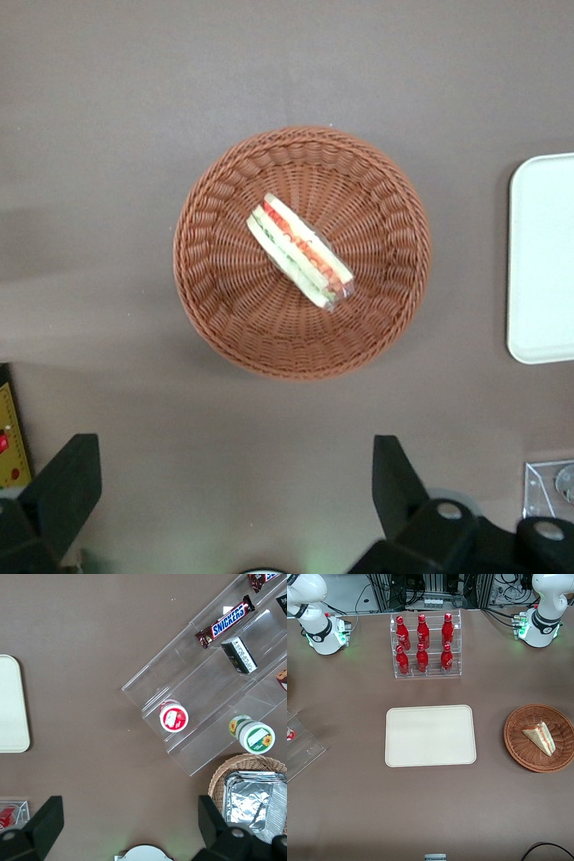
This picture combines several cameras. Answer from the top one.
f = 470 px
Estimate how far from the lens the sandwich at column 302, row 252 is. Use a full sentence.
As far as I can tell, the sandwich at column 302, row 252 is 0.489 m from the camera.
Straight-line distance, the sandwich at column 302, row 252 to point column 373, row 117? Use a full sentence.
The real-world distance between the sandwich at column 302, row 252 and point column 373, row 117 is approximately 0.195 m.
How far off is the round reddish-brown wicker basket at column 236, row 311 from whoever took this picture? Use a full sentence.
The depth of the round reddish-brown wicker basket at column 236, row 311 is 0.588 m.
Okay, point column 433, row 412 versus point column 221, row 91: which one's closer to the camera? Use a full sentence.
Of point column 221, row 91 and point column 433, row 412, the one nearer the lens is point column 221, row 91.
